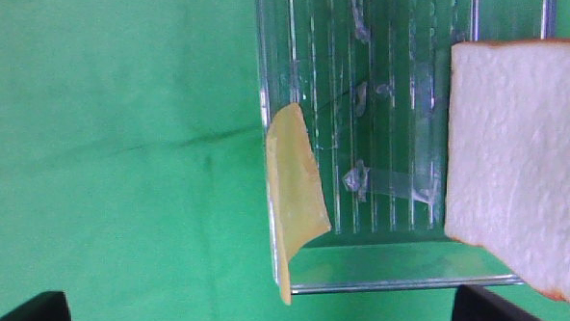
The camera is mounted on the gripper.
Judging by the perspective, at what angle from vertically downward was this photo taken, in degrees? 10
